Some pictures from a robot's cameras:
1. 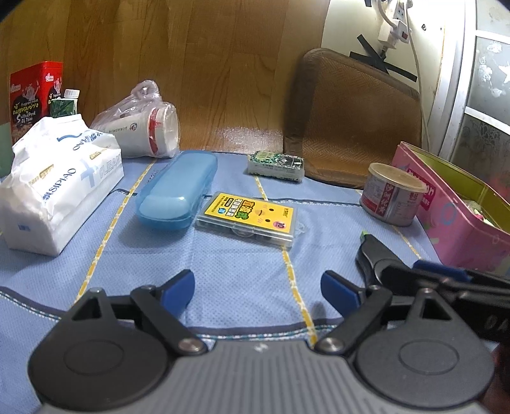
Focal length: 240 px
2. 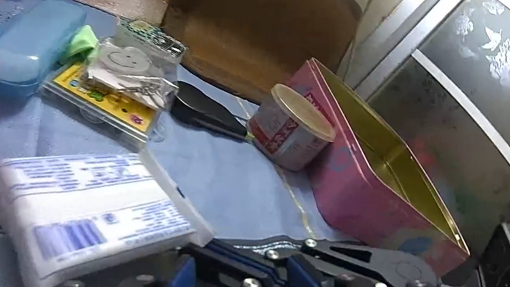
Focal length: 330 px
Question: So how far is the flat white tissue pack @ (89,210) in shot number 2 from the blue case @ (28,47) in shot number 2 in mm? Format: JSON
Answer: {"answer_mm": 119}

